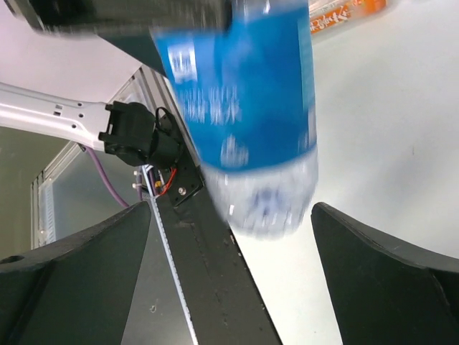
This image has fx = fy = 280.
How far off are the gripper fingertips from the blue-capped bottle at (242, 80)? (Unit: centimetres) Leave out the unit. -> 6.9
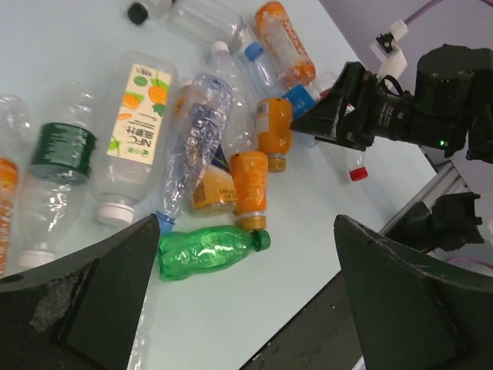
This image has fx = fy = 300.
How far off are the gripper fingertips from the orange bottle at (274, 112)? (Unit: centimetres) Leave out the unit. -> 37.4
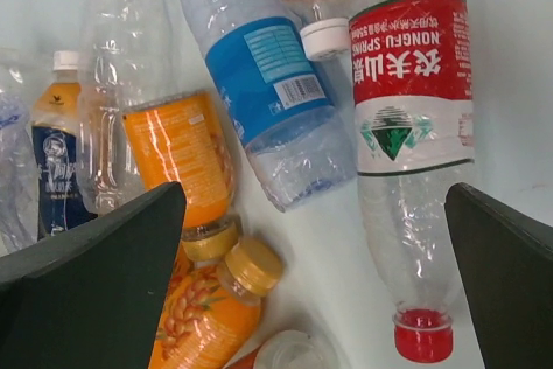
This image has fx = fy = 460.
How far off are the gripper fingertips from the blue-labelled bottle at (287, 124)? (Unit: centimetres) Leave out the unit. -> 11.1
